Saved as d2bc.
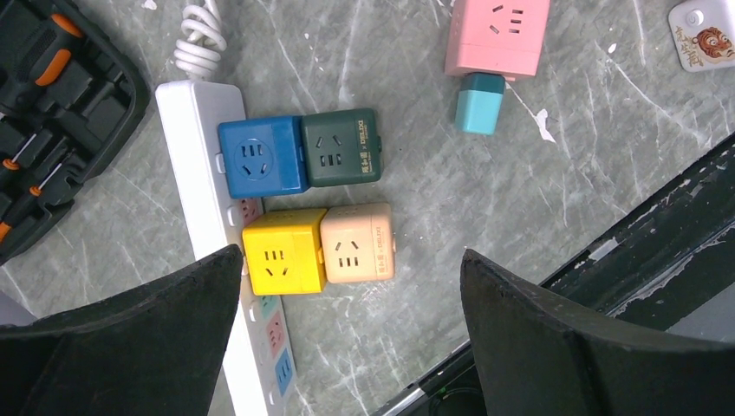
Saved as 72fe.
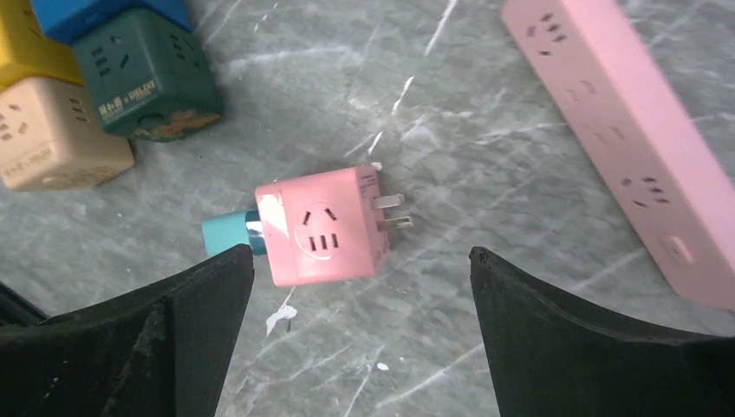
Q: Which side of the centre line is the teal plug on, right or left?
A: Left.
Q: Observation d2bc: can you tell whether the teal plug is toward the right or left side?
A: Right.
